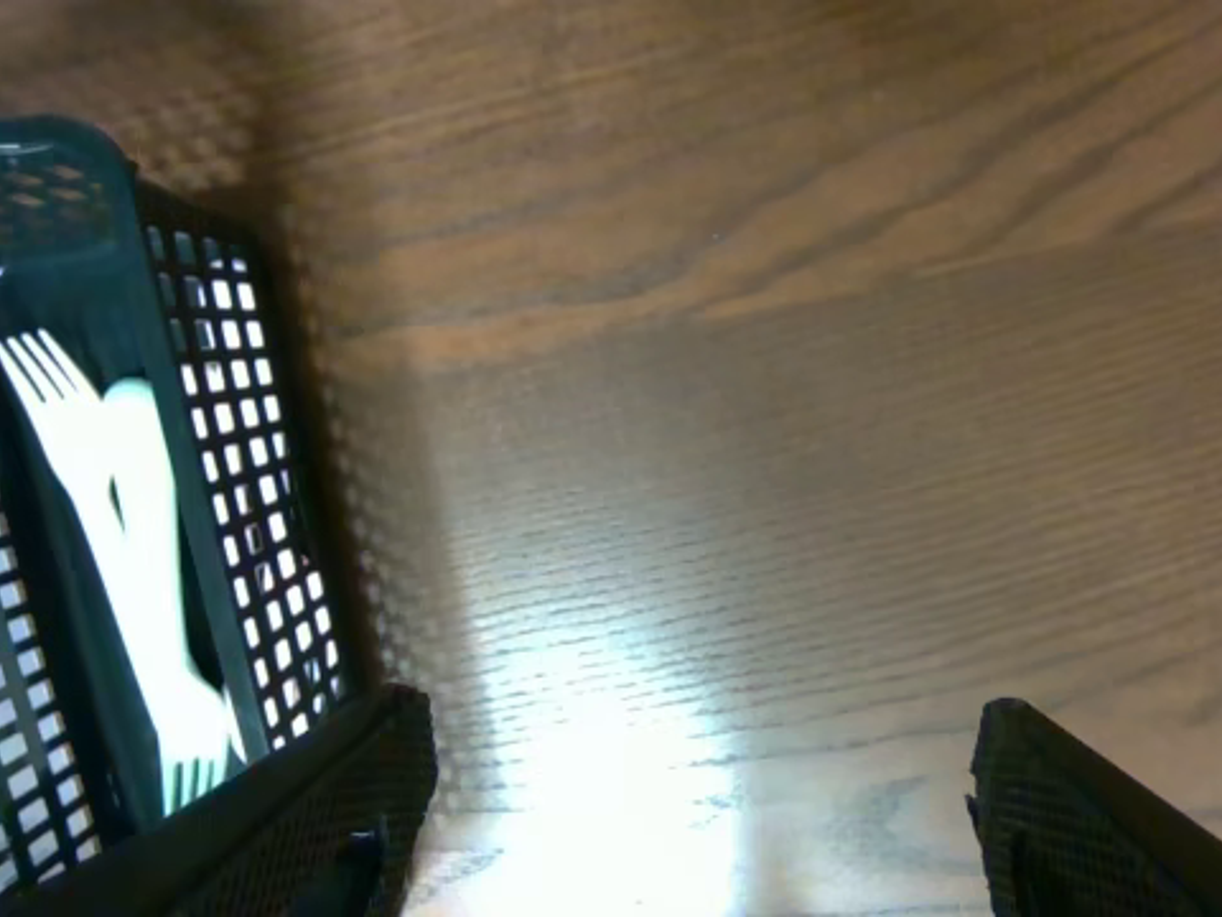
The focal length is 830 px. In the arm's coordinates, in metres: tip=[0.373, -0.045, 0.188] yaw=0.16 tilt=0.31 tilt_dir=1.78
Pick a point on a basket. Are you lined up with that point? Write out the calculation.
Basket: at (44, 513)
Going straight down, the gripper lands at: (709, 487)
Gap right in the picture ≈ -0.239 m
Gap up in the picture ≈ -0.011 m
Picture right, in the arm's axes = (cos(yaw), sin(yaw)) = (cos(0.16), sin(0.16)) = (0.987, 0.159)
Picture up, in the arm's axes = (-sin(yaw), cos(yaw)) = (-0.159, 0.987)
Move = gap right × picture right + gap up × picture up = -0.239 × (0.987, 0.159) + (-0.011) × (-0.159, 0.987) = (-0.234, -0.049) m
Goal = tip + move = (0.373, -0.045) + (-0.234, -0.049) = (0.139, -0.094) m
Length of the move = √((-0.234)² + (-0.049)²) = 0.239 m
Lined up (within 0.02 m)? 0.239 ≥ 0.02, so no
